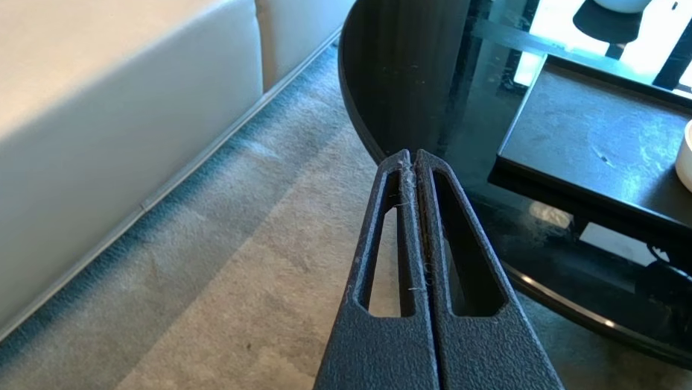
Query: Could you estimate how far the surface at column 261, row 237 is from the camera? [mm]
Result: I'd say 1022 mm.
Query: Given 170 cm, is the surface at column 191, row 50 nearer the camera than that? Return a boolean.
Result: true
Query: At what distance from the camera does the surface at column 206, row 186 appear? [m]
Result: Looks like 1.122 m.
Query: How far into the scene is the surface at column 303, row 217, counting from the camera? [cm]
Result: About 106.0 cm.
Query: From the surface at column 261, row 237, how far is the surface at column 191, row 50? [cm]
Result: Best guess: 39.2 cm.
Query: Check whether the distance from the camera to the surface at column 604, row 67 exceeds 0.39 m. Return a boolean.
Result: true
